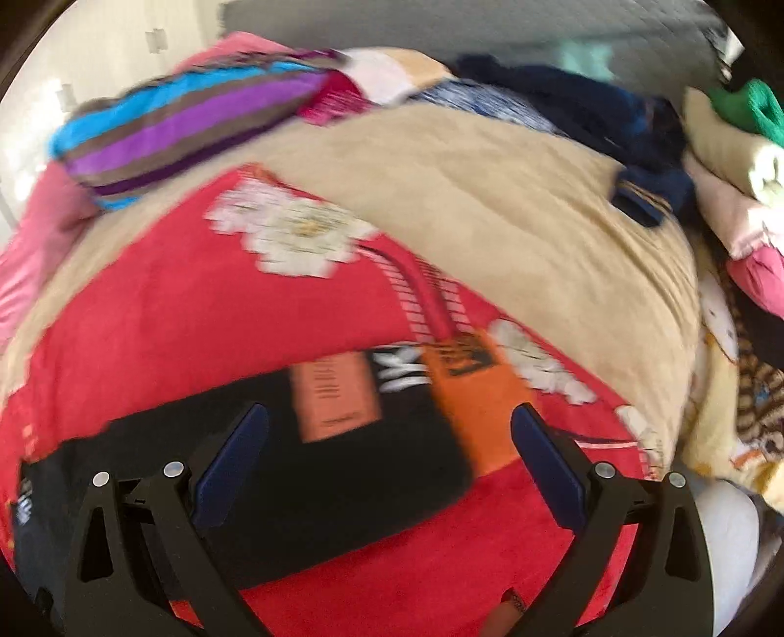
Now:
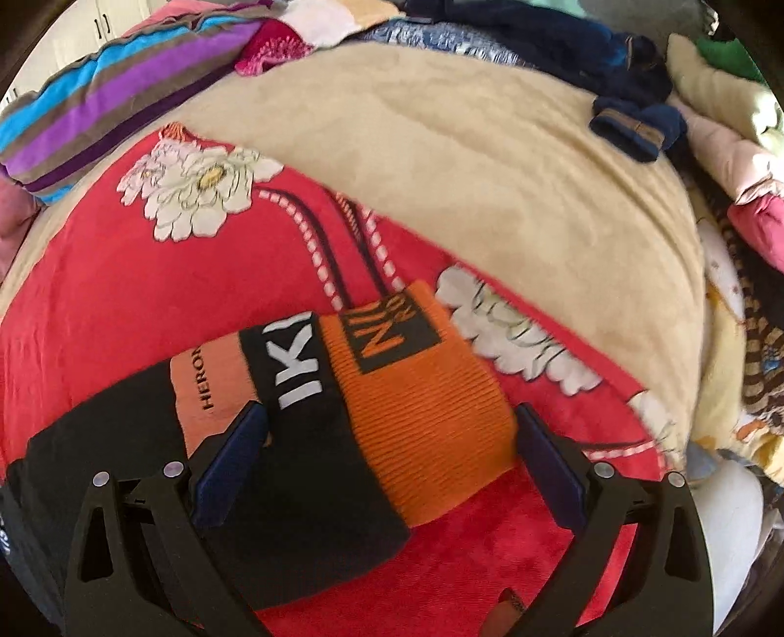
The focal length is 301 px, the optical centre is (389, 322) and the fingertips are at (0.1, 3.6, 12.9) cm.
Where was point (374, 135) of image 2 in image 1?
[439, 205]
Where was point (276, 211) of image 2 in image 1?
[373, 266]
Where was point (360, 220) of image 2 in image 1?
[439, 281]
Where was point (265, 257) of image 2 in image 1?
[364, 300]
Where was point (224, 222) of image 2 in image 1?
[331, 268]
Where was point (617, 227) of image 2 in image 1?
[620, 287]
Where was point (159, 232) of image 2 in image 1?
[269, 266]
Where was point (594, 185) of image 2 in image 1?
[606, 254]
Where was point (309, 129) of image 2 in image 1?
[386, 193]
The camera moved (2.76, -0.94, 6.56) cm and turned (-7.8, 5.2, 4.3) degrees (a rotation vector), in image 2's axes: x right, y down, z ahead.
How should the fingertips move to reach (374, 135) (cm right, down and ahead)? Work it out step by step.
Same point in image 1: (439, 205)
Lens distortion: too large to triangulate
Depth by eye ~ 20.0 cm
Right of the camera ~ -1.2 cm
Down from the camera ~ -14.4 cm
Offset = (right, down, depth) - fingertips = (-1.2, -14.4, 20.0) - (0.1, 3.6, 12.9) = (-1.3, -18.0, 7.1) cm
Between the fingers? no
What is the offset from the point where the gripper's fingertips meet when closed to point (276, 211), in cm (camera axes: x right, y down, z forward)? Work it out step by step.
Same point in image 1: (373, 266)
Lens distortion: too large to triangulate
Depth by eye ~ 15.6 cm
Right of the camera ~ -6.5 cm
Down from the camera ~ -6.4 cm
Offset = (right, down, depth) - fingertips = (-6.5, -6.4, 15.6) - (0.1, 3.6, 12.9) = (-6.6, -10.0, 2.7) cm
Between the fingers? no
